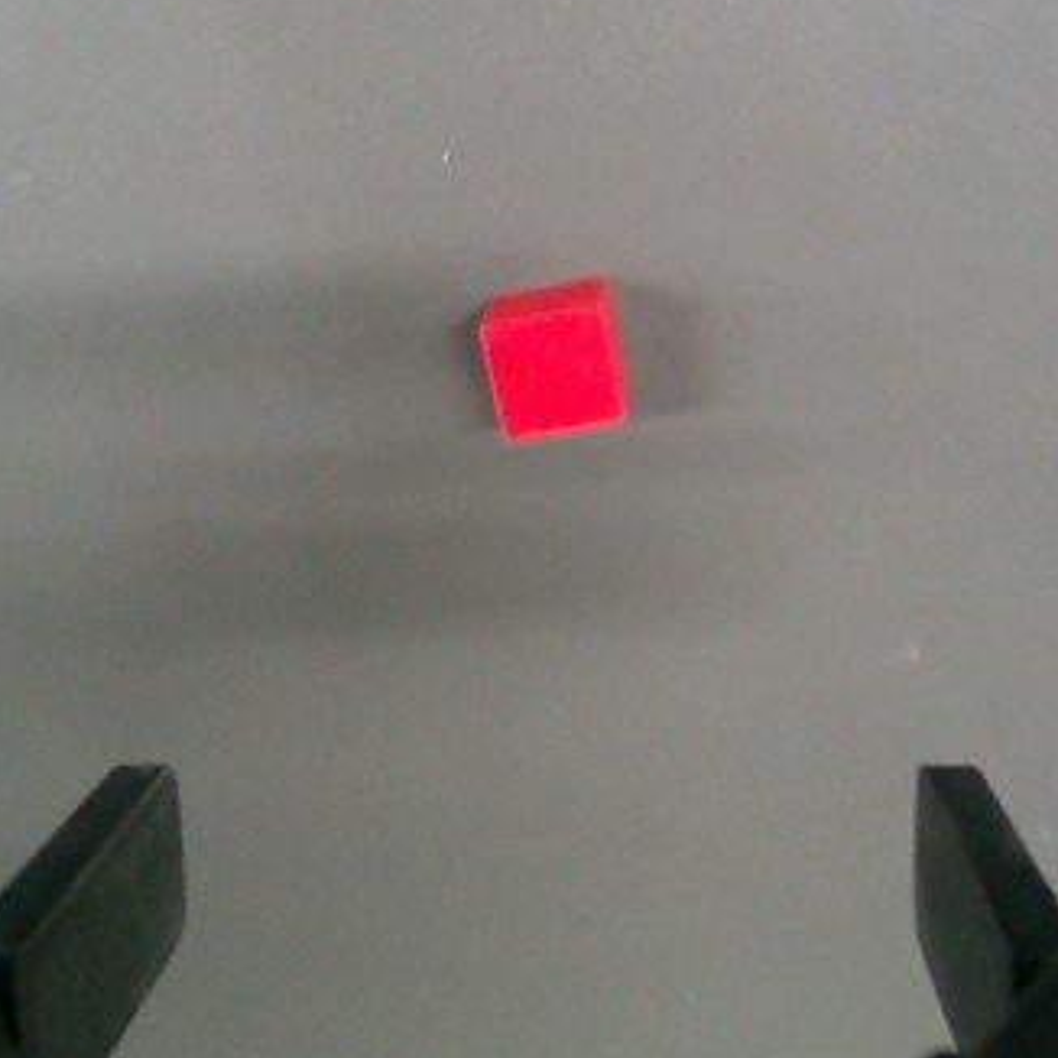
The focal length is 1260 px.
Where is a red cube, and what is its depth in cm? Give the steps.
Position in the image: (550, 339)
Endpoints: (489, 371), (617, 348)
Span in the image = sqrt((617 - 489)^2 + (371 - 348)^2) = 130 px
Physical span ≈ 3.7 cm
Distance from the camera = focal length * physical span / span in the image = 1260 * 3.7 / 130 = 35.9 cm
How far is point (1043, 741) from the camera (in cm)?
42.4
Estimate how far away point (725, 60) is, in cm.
36.4
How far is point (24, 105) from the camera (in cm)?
37.0
